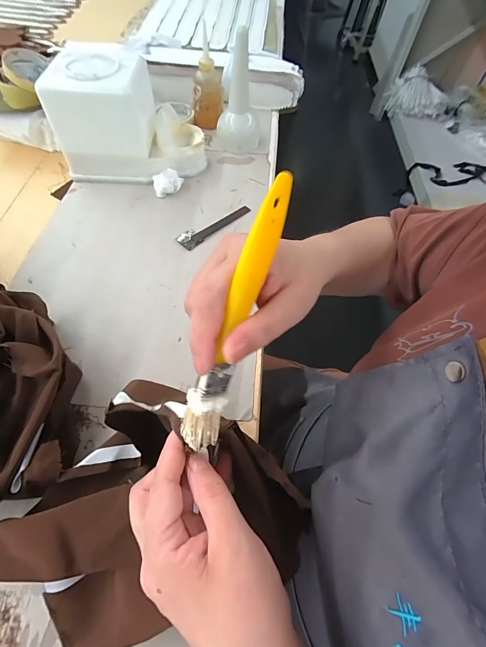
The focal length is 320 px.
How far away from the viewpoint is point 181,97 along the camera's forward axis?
2.422 feet

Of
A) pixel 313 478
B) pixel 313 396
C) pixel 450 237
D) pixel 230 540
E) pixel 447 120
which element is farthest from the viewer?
pixel 447 120

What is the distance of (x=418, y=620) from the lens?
183mm

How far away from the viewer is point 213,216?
1.810ft

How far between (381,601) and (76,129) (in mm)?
672

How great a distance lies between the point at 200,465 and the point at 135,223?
44.8 centimetres

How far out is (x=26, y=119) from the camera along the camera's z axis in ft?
1.86

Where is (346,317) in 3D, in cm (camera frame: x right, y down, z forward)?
(17.9, -1.2, 56.2)

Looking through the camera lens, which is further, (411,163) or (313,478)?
(411,163)

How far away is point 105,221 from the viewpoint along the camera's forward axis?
54.0cm

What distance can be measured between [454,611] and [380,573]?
0.04m

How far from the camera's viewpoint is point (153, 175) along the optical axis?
0.56 meters

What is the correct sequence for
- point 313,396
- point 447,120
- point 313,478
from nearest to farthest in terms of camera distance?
1. point 313,478
2. point 313,396
3. point 447,120

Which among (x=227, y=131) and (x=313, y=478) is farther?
(x=227, y=131)

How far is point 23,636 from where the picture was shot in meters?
0.28

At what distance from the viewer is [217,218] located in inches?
21.68

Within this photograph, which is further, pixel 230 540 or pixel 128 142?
pixel 128 142

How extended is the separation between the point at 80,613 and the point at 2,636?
0.09 m

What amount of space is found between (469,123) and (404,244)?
220.0 centimetres

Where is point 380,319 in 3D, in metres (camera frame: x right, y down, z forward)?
(0.235, -0.008, 0.556)

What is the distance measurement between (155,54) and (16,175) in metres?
0.49

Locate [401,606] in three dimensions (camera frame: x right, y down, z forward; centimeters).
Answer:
(9.1, 16.3, 19.2)

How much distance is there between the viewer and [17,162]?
0.60 m
